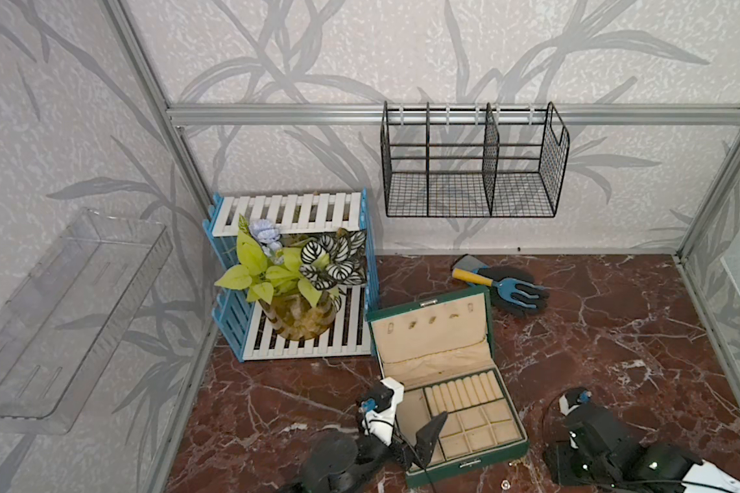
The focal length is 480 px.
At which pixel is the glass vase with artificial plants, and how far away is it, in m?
(296, 281), 0.850 m
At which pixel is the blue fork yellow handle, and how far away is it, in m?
(508, 288), 1.128 m
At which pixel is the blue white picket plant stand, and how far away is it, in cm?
(294, 275), 85.1 cm
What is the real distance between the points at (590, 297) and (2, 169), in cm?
108.6
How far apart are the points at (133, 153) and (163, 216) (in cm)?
14.1
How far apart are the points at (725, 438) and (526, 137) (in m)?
0.723
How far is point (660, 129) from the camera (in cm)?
101.5
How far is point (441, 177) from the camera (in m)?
1.122
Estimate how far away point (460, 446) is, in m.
0.864
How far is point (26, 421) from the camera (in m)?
0.546
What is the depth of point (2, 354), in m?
0.623
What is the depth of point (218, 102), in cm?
95.5
